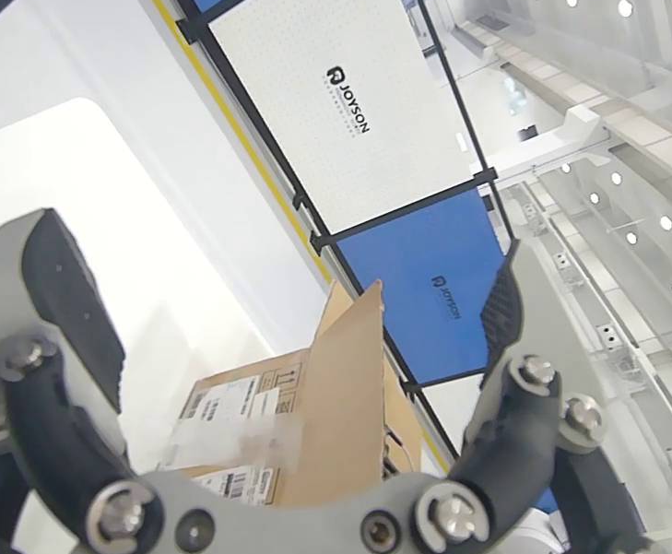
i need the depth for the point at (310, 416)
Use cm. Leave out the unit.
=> 38.3
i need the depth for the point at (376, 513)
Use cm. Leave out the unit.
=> 6.6
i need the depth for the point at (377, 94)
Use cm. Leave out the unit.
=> 238.9
